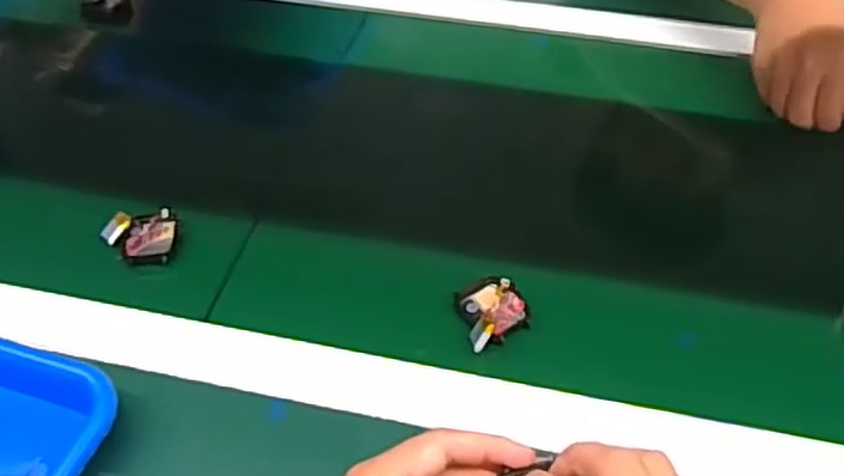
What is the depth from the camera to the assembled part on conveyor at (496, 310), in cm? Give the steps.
Opposite edges: (463, 321), (522, 295)
True size across the line of sight ≈ 4.1 cm
Size in pixels = sqrt((522 - 463)^2 + (321 - 295)^2) = 64 px
Focal length ≈ 800 px
Depth = focal length * true size / size in pixels = 800 * 4.1 / 64 = 51.2 cm
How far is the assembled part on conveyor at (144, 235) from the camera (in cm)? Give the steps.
Opposite edges: (99, 234), (178, 234)
True size across the line of sight ≈ 5.5 cm
Size in pixels = 178 - 99 = 79 px
Depth = focal length * true size / size in pixels = 800 * 5.5 / 79 = 55.7 cm
